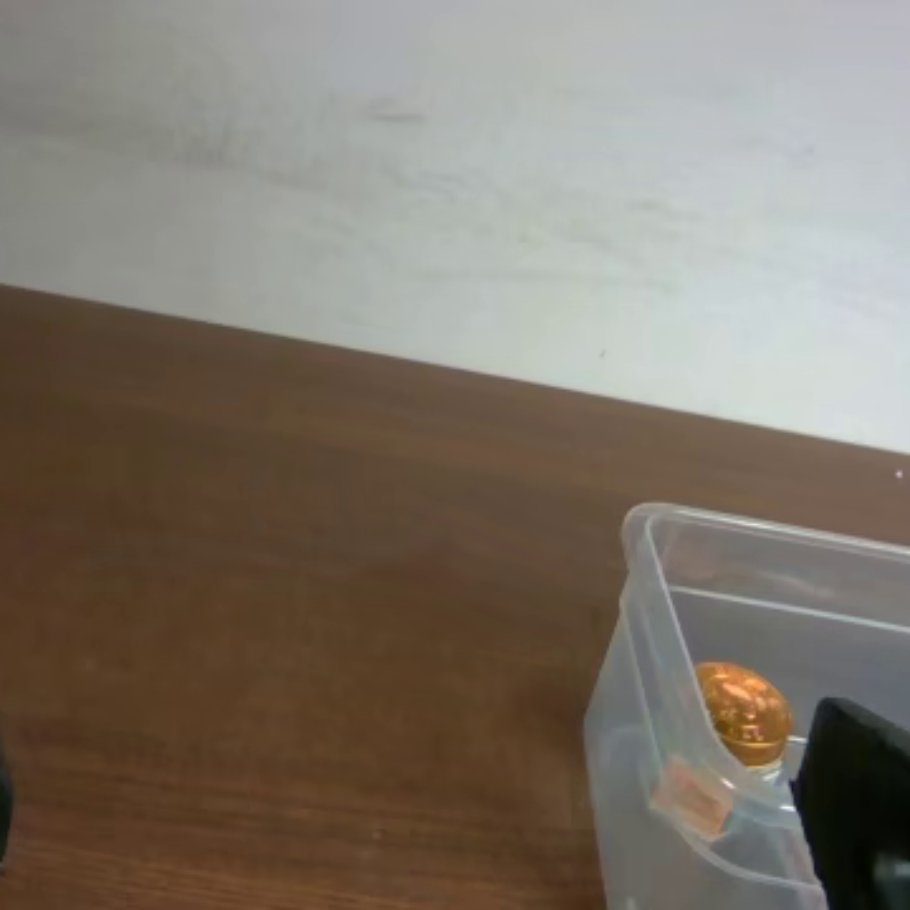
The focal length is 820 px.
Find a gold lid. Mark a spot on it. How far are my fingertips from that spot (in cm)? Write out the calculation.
Where the fingertips would meet: at (405, 747), depth ~ 9.5 cm
Gold lid: at (749, 709), depth ~ 28.7 cm
Forward = object depth - fingertip depth = 28.7 - 9.5 = 19.2 cm
Right of the fingertips ~ 11.9 cm
Down from the fingertips ~ 5.5 cm
Distance = sqrt(forward**2 + right**2 + down**2) = sqrt(19.2**2 + 11.9**2 + 5.5**2) = 23.2 cm
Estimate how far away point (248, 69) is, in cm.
54.9
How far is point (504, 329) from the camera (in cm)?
63.1
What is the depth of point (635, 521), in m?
0.296
